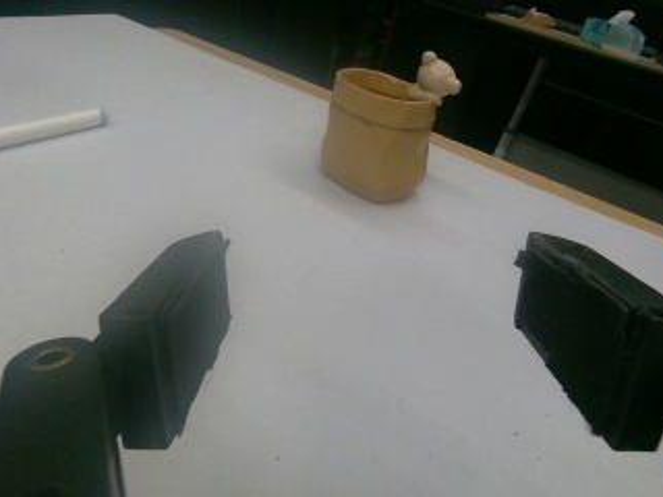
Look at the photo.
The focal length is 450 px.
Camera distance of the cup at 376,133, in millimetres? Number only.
312
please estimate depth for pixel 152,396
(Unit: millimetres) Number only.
69
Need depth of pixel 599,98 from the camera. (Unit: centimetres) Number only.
142.9
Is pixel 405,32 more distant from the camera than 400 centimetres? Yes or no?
no
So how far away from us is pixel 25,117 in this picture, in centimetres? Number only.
33.4
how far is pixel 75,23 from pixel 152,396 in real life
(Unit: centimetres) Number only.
62.9
